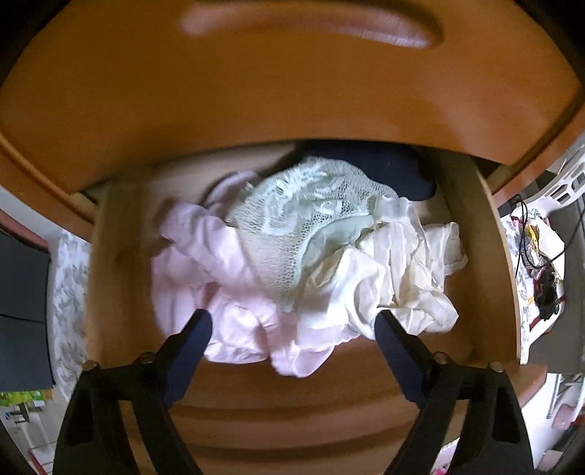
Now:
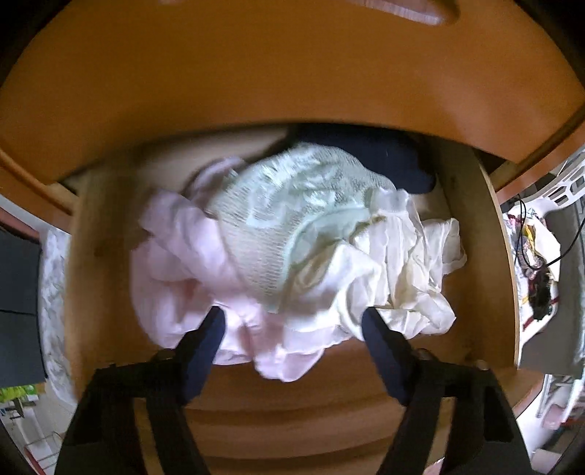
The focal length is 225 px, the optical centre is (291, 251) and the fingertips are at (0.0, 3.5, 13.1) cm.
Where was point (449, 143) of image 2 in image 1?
[446, 152]
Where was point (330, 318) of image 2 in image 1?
[340, 317]
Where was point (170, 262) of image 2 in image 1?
[190, 267]
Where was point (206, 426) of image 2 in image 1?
[223, 423]
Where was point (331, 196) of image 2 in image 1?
[337, 205]
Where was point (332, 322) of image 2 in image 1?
[342, 320]
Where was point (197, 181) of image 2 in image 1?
[213, 192]
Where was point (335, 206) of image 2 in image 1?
[342, 214]
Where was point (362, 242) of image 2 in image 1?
[367, 246]
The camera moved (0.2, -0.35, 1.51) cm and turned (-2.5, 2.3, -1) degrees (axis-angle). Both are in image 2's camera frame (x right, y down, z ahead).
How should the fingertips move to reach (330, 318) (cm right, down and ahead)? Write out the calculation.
In image 1: (340, 317)
Lens distortion: small
Without the rotation = (340, 317) rotated by (2.5, -2.3, 1) degrees = (329, 307)
Parallax in y = 307 - 318 = -11 px
Pixels from centre = 307 - 251 = 56 px
Depth = (focal length * move down - pixels from centre * move ahead) / parallax = (225 * (-0.35) - 56 * 1.51) / (-11) = (-78.75 - 84.56) / (-11) = -163.31 / (-11) = 14.8 cm
Right of the camera ≈ 2.7 cm
Down from the camera ≈ 4.7 cm
From the fingertips = (right, down, depth) - fingertips = (2.7, 4.7, 14.8) - (0.0, 3.5, 13.1) = (2.7, 1.2, 1.7) cm
If I closed now, would that point be between the fingertips? maybe
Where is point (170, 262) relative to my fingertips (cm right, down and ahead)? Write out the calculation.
In image 1: (190, 267)
Lens distortion: too large to triangulate
Estimated depth ≈ 14.0 cm
Right of the camera ≈ -8.4 cm
Down from the camera ≈ 0.8 cm
From the fingertips = (right, down, depth) - fingertips = (-8.4, 0.8, 14.0) - (0.0, 3.5, 13.1) = (-8.4, -2.7, 0.9) cm
If I closed now, would that point be between the fingertips? no
